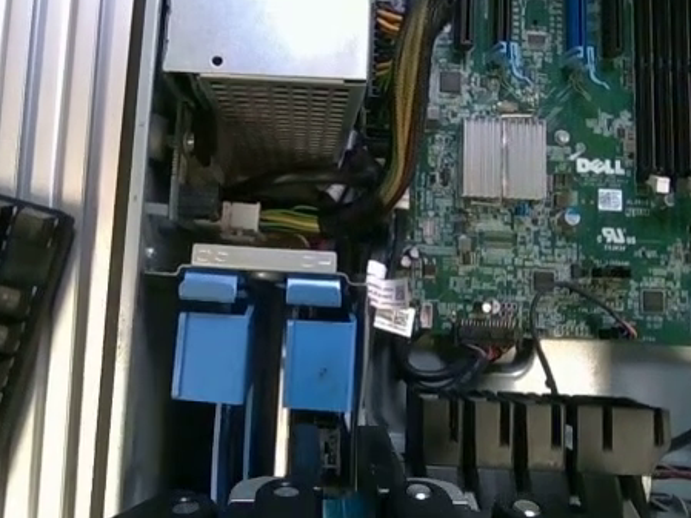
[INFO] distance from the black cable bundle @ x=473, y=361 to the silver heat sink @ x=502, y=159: 10.6 centimeters
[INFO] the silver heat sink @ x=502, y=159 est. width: 4.3 centimeters
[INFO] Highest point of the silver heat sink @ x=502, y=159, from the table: 2.6 centimeters
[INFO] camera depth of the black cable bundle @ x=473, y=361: 30.5 centimeters
